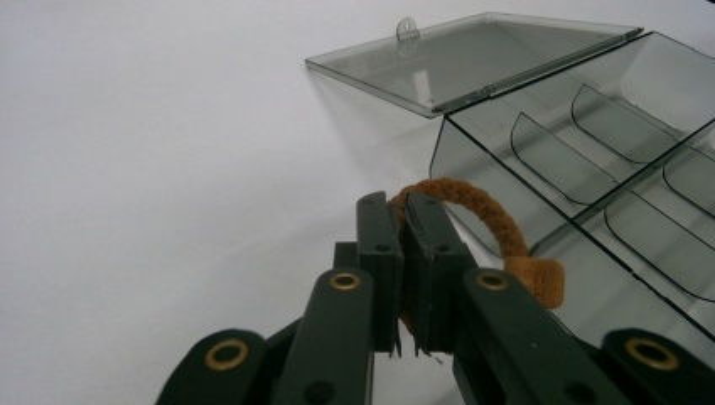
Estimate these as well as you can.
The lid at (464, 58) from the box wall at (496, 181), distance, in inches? Close to 6.6 in.
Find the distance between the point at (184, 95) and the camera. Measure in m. Looks like 0.220 m.
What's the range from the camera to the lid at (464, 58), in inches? The camera is 10.8 in from the lid at (464, 58).
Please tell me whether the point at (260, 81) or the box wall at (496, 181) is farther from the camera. The farther one is the point at (260, 81).
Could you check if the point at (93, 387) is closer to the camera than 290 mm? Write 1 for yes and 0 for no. 1
